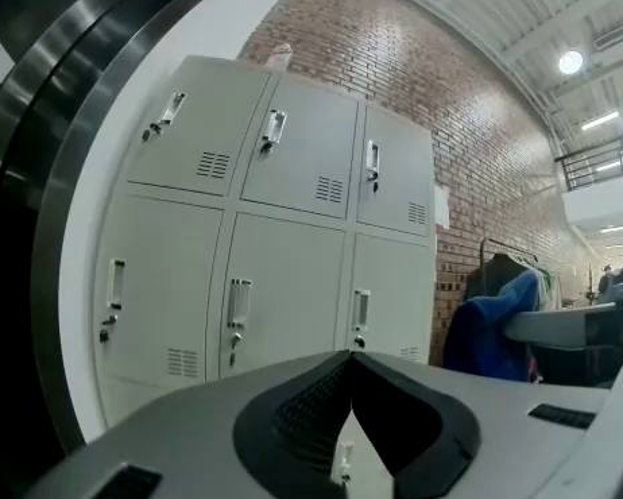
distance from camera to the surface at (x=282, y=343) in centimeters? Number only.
44.3
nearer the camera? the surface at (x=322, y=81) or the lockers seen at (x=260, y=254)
lockers seen at (x=260, y=254)
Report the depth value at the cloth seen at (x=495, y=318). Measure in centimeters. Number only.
11.5
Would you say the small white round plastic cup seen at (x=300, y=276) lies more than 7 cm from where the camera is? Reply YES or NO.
no small white round plastic cup visible
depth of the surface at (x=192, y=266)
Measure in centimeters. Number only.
42.3
